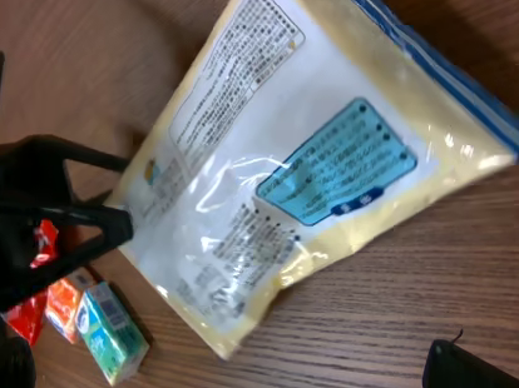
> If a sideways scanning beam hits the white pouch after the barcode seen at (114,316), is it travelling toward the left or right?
right
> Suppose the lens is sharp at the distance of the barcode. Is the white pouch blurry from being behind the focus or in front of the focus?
in front of the focus
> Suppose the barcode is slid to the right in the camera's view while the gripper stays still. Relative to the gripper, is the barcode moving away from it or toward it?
toward it
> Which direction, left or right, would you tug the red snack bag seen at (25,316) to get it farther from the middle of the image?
left
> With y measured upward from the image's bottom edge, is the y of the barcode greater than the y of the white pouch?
no
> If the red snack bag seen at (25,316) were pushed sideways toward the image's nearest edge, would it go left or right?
left
